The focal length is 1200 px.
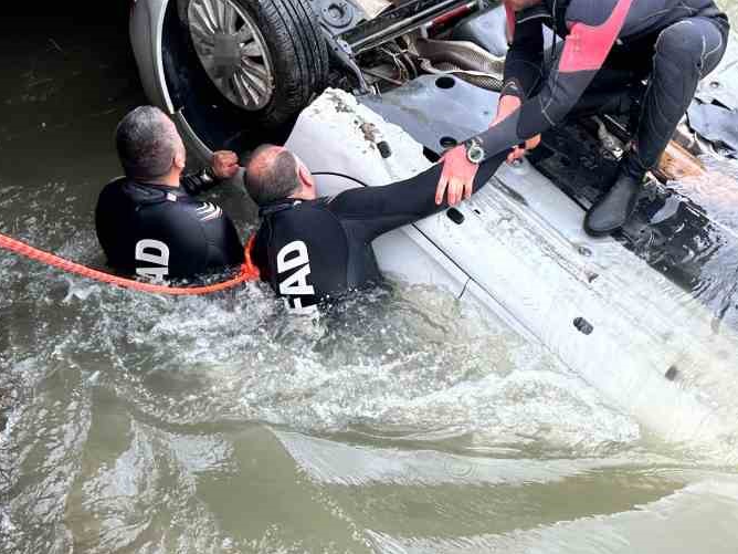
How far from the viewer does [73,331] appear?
506 cm

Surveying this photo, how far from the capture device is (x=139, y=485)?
4357 mm

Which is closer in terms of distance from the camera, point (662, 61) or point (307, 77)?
point (662, 61)

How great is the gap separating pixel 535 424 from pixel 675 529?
0.61 meters

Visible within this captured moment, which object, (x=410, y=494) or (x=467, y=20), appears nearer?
(x=410, y=494)

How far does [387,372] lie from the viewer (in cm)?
457

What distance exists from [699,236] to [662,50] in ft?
2.17

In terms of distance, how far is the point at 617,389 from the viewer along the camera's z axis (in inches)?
158

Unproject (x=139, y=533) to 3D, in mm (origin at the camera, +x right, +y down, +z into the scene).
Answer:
(-789, 881, 4166)

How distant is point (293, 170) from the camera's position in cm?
446

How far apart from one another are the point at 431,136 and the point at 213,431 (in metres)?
1.40

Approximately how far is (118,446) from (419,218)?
4.65 feet

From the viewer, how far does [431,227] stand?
4349 mm

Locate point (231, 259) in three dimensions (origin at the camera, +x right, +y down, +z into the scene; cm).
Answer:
(-55, -7, 480)

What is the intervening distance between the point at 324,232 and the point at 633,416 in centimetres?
127

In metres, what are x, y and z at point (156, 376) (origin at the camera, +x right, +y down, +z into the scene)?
(-0.85, 0.40, 4.82)

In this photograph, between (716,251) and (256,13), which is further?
(256,13)

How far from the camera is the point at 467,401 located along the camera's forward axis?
440cm

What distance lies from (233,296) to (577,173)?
1538mm

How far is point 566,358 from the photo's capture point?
13.4ft

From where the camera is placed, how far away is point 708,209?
4208mm
